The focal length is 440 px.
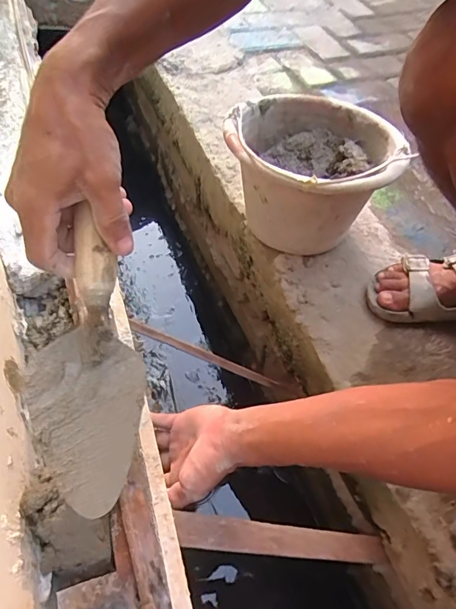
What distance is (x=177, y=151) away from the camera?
990mm

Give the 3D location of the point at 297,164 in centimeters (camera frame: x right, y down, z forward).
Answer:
(10.8, -21.8, 67.9)

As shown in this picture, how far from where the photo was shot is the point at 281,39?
1121 millimetres

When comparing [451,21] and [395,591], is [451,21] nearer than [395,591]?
Yes

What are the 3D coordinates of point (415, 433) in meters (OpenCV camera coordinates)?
(0.146, 0.100, 0.340)

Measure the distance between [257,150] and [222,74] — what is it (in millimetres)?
439

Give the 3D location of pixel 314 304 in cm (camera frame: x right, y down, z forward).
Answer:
(12.1, 0.0, 61.0)

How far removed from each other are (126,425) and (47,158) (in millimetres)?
199

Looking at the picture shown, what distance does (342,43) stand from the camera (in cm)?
111.9

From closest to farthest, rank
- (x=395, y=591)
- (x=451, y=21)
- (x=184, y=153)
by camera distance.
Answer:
(x=451, y=21) → (x=395, y=591) → (x=184, y=153)

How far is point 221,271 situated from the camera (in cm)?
91.0

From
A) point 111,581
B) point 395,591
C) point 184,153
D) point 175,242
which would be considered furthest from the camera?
point 175,242

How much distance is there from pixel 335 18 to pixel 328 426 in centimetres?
124.4

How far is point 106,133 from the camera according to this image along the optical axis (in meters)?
0.29

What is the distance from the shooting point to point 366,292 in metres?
0.63

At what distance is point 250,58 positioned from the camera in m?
1.06

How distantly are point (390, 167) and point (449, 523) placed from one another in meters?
0.40

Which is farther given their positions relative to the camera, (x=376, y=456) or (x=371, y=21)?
(x=371, y=21)

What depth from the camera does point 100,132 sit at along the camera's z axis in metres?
0.28

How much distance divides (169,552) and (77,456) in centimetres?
13.2

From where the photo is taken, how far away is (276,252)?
0.66m

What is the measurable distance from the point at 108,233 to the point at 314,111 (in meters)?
0.50

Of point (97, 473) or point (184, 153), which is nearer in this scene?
point (97, 473)
